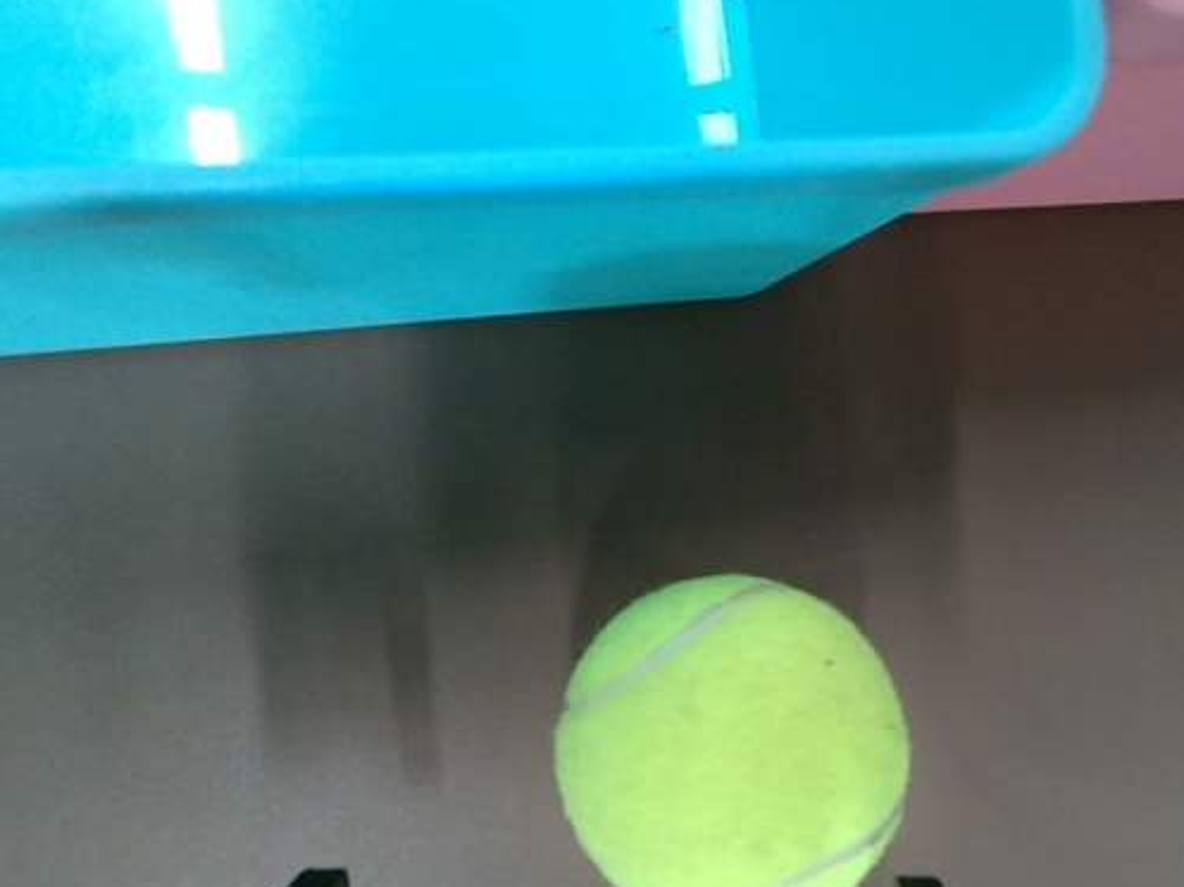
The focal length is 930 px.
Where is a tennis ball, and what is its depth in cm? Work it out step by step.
Pixel: (734, 757)
Opposite edges: (565, 707), (903, 801)
Span in pixels = √((903 - 565)² + (801 - 707)²) = 351 px
Physical span ≈ 6.1 cm
Distance from the camera = focal length × physical span / span in pixels = 930 × 6.1 / 351 = 16.2 cm
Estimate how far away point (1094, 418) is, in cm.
22.7
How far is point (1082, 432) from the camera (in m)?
0.227
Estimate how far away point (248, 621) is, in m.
0.190
